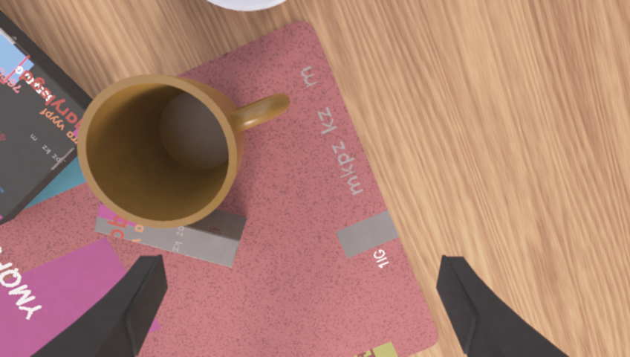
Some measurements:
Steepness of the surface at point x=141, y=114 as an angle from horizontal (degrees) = 84
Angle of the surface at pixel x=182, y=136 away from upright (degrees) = 90
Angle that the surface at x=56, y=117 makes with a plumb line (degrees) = 90
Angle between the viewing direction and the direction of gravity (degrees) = 15
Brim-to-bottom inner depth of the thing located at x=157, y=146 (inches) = 3
